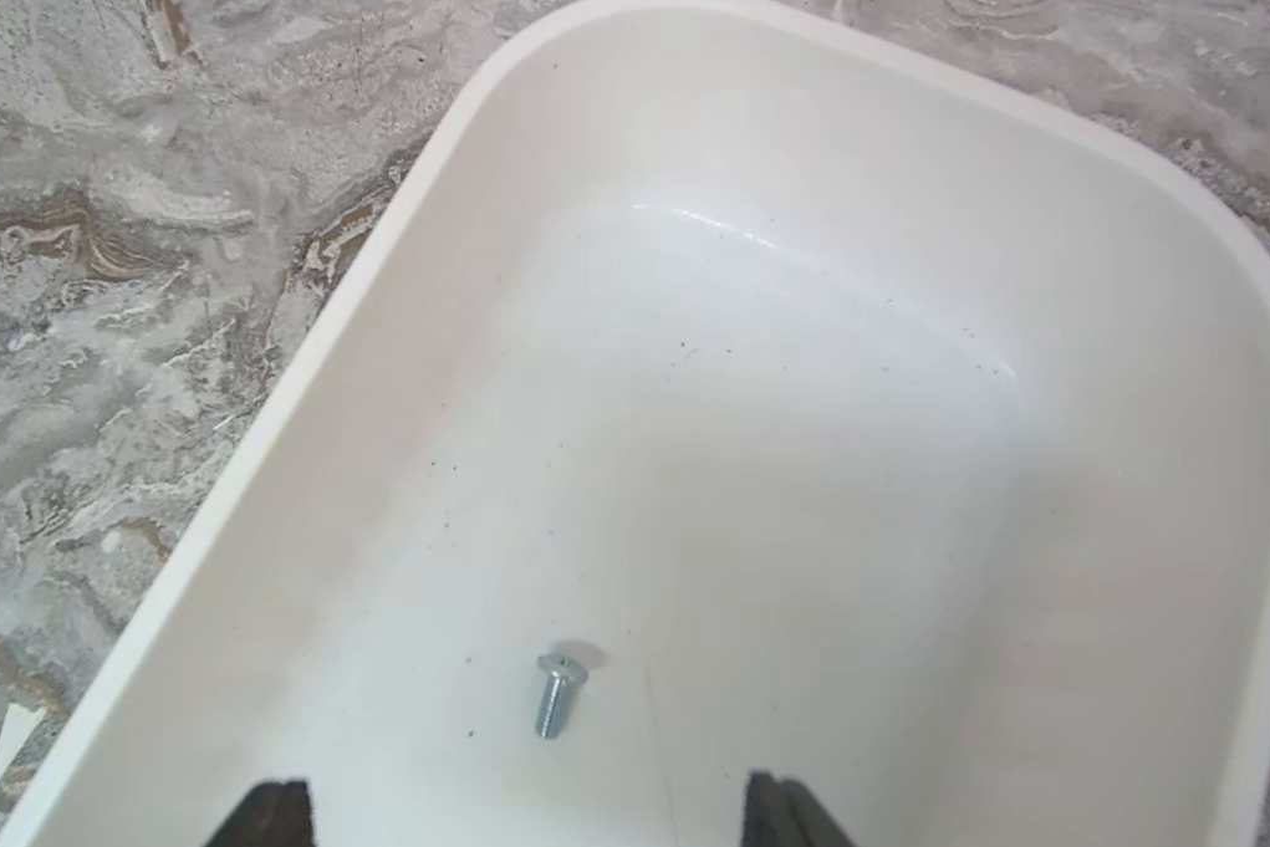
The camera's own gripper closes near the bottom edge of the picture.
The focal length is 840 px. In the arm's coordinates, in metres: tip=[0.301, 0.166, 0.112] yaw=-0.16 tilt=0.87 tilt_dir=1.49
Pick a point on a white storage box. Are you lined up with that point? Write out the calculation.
White storage box: pixel (500, 91)
Where the gripper would land if lowered vertically: (578, 775)
Error right in the image ≈ -0.012 m
Error up in the image ≈ 0.126 m
Image right, in the arm's axes = (cos(yaw), sin(yaw)) = (cos(-0.16), sin(-0.16)) = (0.987, -0.159)
Image up, in the arm's axes = (-sin(yaw), cos(yaw)) = (0.159, 0.987)
Move = error right × image right + error up × image up = -0.012 × (0.987, -0.159) + 0.126 × (0.159, 0.987) = (0.008, 0.126) m
Goal = tip + move = (0.301, 0.166) + (0.008, 0.126) = (0.309, 0.292) m
Distance to move = √(0.008² + 0.126²) = 0.126 m
Lined up (within 0.02 m)? 0.126 ≥ 0.02, so no
